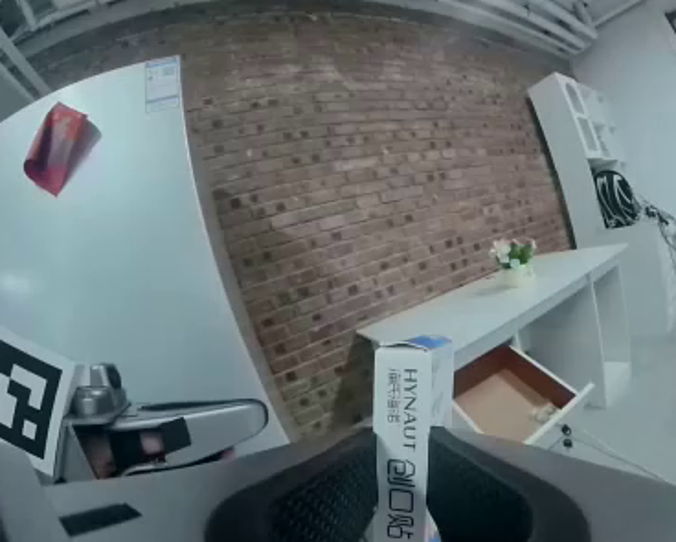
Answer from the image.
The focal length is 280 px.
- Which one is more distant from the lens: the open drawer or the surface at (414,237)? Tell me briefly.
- The surface at (414,237) is the more distant one.
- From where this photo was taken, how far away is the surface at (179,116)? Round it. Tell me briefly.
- 0.5 m from the camera.
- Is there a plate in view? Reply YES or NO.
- NO
